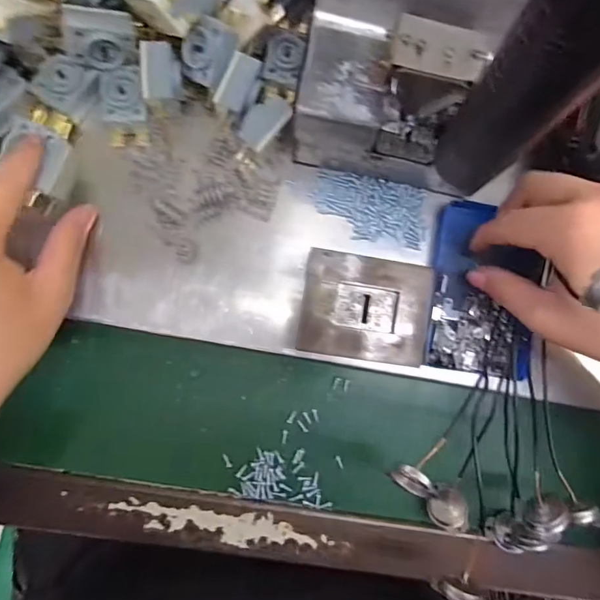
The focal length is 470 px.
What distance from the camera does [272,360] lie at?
0.333 m

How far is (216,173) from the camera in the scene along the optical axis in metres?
0.315

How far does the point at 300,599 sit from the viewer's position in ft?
1.088

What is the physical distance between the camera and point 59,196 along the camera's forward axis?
0.328m

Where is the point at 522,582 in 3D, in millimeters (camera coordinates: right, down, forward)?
(185, 234, 371)

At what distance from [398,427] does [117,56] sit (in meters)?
0.300

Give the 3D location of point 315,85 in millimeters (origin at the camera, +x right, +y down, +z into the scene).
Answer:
(9, -109, 245)

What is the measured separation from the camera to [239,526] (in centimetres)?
32.7

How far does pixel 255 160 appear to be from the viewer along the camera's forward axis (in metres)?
0.318

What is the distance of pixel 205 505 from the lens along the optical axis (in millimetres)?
329

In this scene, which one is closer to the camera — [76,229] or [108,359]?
[76,229]

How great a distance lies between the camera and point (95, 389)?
13.17 inches

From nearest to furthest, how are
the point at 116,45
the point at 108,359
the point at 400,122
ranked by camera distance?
the point at 400,122 → the point at 116,45 → the point at 108,359

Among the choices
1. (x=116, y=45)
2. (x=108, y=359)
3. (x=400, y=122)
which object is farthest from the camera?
(x=108, y=359)

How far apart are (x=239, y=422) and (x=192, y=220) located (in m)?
0.141

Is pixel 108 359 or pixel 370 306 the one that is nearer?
pixel 370 306

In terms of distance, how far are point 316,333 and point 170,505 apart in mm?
158

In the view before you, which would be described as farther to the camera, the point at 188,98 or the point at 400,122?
the point at 188,98

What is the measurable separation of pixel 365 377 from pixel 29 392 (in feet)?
0.732

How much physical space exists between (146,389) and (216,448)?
0.063 metres

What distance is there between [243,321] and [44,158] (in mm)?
151

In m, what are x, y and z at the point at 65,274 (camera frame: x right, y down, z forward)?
(-0.134, -0.014, 0.292)

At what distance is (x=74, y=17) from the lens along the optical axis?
0.933 feet
